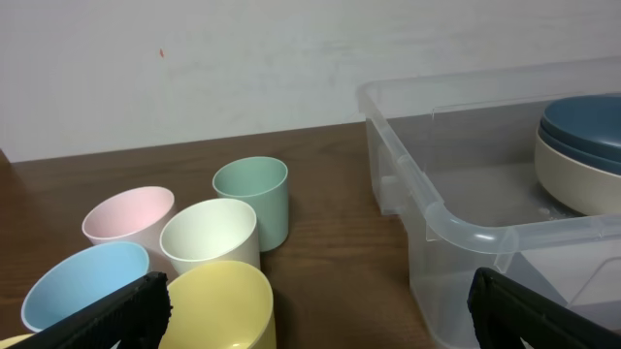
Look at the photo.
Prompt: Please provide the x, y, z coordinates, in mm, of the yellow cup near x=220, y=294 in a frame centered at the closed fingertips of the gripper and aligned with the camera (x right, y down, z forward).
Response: (-65, 52, 131)

